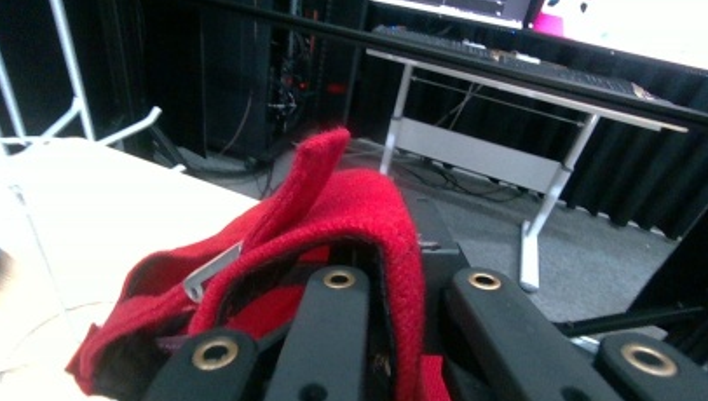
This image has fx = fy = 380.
depth from camera for the surface at (450,204)
Use m. Roughly is fine. 1.9
Work out how far the surface at (438,190) is from the camera's viewpoint. Use m. Roughly is fine. 2.0
Measure how far the surface at (438,190) and the surface at (565,194) are from each other. Use m. Roughly is fine. 0.7
Now find how far the surface at (635,283) is from the surface at (450,204). Use m. Roughly is fine. 0.8
Give an estimate of the distance between the surface at (632,248) and the surface at (187,82). Use m. Roughly is fine. 2.2
In this picture, how far from the camera is the surface at (632,248)? Use m. Roughly is fine. 1.8
If you measured from the camera, would the surface at (565,194) or the surface at (635,283) be closer? surface at (635,283)
